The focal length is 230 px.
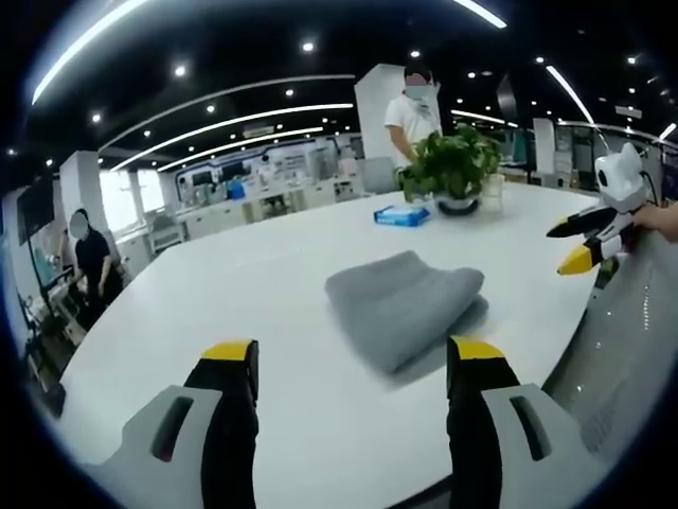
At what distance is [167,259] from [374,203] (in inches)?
41.29

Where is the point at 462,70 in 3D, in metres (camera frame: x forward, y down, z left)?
(3.091, -3.667, -2.377)

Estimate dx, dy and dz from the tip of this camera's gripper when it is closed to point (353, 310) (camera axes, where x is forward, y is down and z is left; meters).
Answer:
(0.168, 0.032, -0.010)

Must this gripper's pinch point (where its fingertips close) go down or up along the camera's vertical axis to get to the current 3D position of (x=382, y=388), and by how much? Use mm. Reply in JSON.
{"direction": "down", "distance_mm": 97}

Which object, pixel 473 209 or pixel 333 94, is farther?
pixel 333 94

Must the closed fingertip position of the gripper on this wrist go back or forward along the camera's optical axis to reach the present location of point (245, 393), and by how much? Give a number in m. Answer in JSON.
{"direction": "back", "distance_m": 0.061}

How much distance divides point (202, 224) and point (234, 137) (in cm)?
414.5

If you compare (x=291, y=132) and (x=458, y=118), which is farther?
(x=291, y=132)

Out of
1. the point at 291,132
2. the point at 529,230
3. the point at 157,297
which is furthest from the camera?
the point at 291,132

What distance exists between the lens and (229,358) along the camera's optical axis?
78 millimetres

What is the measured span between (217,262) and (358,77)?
467.0 cm

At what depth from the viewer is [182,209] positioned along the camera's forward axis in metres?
4.236

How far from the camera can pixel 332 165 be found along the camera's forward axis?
3588 millimetres

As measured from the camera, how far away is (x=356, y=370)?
0.230 m

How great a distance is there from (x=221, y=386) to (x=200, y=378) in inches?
0.43

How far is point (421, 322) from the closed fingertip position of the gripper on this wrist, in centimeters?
14.6

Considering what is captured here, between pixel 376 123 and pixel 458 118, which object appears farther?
pixel 458 118

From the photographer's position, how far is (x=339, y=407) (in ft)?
0.607

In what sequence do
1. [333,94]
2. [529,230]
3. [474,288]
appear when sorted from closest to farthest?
1. [474,288]
2. [529,230]
3. [333,94]

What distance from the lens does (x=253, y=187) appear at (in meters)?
2.915

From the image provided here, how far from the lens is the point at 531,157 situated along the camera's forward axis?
1.417 meters

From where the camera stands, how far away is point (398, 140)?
1.459m

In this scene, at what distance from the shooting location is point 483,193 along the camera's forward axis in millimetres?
661

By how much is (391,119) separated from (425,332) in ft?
5.430

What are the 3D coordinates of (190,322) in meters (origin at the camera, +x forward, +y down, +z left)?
(0.342, 0.146, 0.306)

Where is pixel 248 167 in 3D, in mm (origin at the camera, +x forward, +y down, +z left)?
(5024, -2038, 2490)

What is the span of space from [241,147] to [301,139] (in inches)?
67.18
